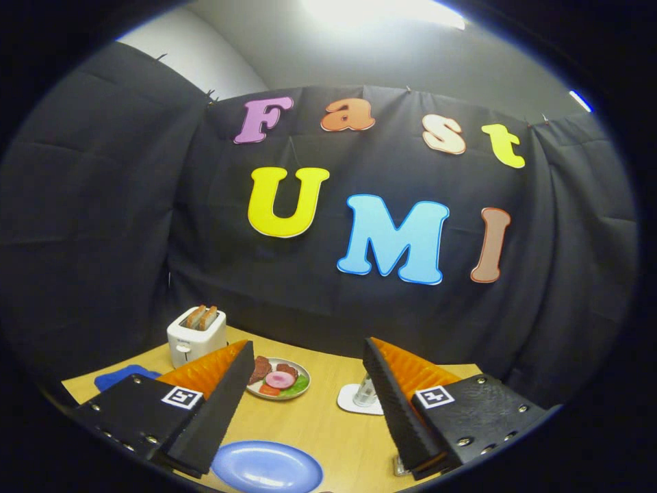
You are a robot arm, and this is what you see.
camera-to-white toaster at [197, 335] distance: 41.4 cm.
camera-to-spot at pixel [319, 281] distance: 74.8 cm.
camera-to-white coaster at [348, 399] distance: 44.7 cm.
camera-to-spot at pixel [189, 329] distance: 43.6 cm.
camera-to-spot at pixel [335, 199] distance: 74.5 cm.
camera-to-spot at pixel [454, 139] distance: 64.5 cm.
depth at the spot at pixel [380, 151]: 71.1 cm.
